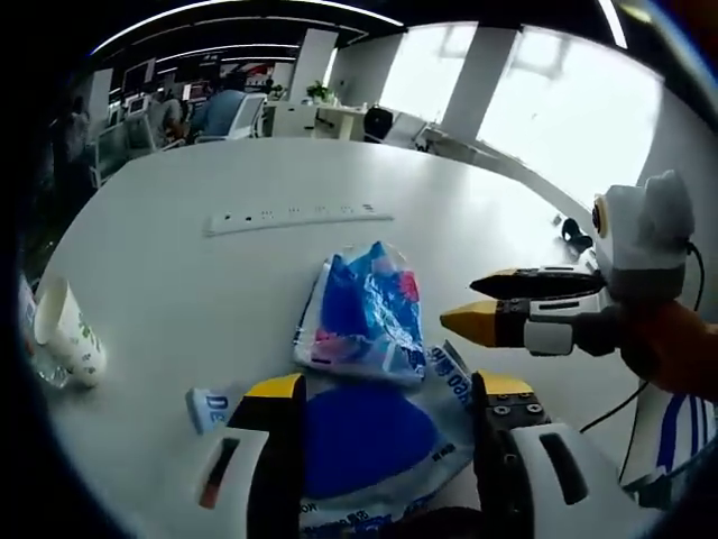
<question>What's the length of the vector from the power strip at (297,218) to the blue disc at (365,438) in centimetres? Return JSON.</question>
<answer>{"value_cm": 29.1}</answer>
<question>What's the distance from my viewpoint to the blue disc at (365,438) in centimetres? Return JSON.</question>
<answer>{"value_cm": 13.3}</answer>
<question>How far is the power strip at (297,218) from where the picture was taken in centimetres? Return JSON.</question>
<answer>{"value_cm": 32.2}</answer>
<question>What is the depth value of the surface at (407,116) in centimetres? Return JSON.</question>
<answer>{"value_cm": 189.5}</answer>
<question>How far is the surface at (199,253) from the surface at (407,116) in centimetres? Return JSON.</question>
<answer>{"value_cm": 229.9}</answer>
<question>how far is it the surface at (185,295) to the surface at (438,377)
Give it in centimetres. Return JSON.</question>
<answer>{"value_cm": 25.2}</answer>
